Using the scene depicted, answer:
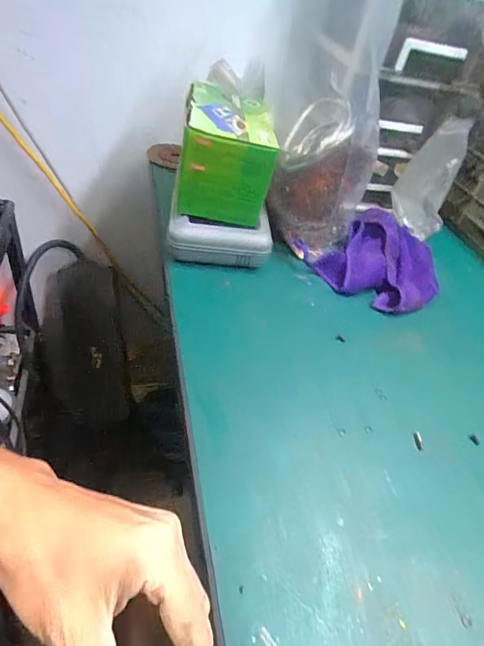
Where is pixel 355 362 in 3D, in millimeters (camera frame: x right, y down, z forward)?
(119, 41, 407)

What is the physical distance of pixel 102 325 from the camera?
997 mm

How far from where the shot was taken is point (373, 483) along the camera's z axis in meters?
0.32

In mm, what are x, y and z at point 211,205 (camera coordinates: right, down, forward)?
(-37, -142, 467)

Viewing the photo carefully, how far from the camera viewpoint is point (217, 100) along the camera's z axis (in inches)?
20.07

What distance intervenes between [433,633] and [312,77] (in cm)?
94.0

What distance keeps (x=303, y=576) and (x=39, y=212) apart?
0.86m

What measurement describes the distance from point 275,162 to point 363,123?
105 mm

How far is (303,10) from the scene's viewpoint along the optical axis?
623 mm

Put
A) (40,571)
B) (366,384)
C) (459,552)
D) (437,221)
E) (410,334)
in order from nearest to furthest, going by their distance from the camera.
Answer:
(40,571) < (459,552) < (366,384) < (410,334) < (437,221)

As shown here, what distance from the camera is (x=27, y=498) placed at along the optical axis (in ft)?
0.69

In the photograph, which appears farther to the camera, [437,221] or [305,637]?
[437,221]

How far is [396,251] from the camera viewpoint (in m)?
0.52

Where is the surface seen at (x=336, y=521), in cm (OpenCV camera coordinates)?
(7.2, 15.0, 29.2)

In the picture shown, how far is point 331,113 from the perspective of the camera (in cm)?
50.3

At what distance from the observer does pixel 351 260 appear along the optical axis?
0.50 metres

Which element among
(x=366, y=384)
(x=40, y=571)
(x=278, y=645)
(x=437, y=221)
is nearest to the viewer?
(x=40, y=571)

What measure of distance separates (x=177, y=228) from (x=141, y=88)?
52.2cm

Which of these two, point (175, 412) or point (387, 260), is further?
point (175, 412)

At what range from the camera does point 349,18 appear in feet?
2.39

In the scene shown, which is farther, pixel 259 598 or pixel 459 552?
pixel 459 552

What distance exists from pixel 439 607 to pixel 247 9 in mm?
680

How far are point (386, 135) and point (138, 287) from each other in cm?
63.5
